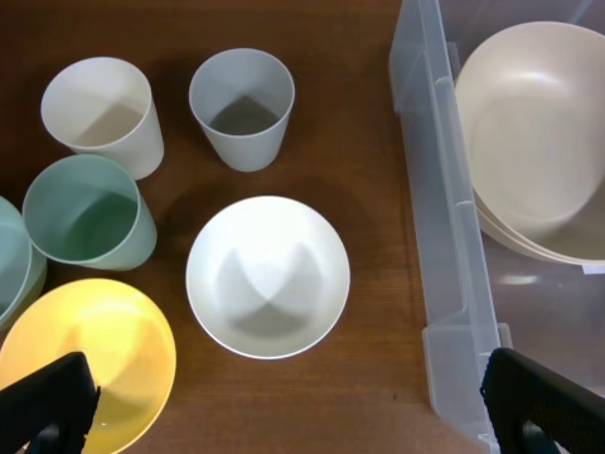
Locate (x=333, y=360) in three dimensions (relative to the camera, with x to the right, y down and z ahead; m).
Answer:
(0.024, 0.107, 0.328)

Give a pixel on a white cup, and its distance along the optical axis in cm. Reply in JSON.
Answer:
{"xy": [105, 115], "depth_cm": 34.3}

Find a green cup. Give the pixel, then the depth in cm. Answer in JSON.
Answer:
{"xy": [85, 212], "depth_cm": 32.9}

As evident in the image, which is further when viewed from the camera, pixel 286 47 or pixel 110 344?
pixel 286 47

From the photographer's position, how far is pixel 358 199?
1.216ft

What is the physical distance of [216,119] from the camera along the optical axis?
35.9cm

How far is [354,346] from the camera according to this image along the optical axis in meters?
0.333

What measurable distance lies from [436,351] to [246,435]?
157 millimetres

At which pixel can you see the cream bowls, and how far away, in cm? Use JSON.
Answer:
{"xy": [570, 138], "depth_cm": 39.1}

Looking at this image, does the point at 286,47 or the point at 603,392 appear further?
the point at 286,47

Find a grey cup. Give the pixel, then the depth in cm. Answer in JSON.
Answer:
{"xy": [243, 107], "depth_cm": 36.7}

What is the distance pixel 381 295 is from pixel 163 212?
0.201 meters

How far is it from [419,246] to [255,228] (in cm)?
14.3

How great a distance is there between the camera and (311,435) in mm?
311

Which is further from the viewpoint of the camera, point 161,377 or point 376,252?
point 376,252

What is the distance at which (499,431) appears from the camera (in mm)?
91

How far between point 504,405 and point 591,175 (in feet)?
1.250

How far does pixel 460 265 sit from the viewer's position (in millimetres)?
227

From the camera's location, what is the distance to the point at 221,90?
1.105 feet

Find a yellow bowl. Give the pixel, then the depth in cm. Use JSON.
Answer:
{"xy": [122, 347], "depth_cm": 31.8}

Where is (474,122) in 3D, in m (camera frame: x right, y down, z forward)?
(0.160, -0.097, 0.383)

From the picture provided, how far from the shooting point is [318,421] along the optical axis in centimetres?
31.4

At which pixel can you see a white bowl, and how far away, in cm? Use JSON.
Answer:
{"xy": [266, 275], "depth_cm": 34.4}
